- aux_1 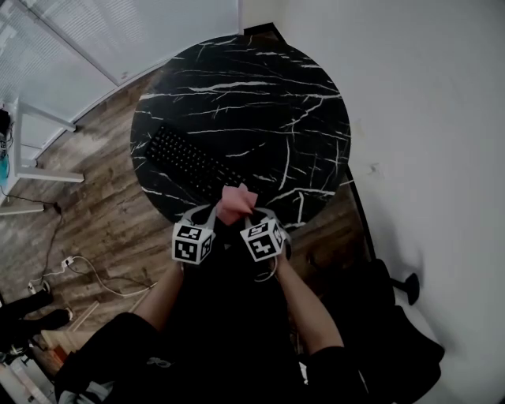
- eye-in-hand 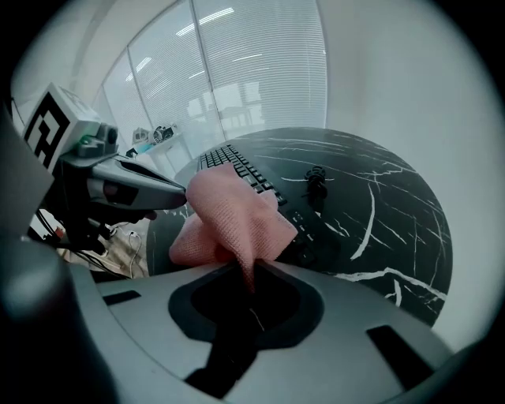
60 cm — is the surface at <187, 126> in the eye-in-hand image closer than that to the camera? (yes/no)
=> No.
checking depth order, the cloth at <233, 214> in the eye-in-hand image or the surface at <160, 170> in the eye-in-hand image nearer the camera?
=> The cloth at <233, 214> in the eye-in-hand image.
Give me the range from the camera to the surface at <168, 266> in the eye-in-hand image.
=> 13.5 cm.
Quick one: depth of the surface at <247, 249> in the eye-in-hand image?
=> 10.1 cm.
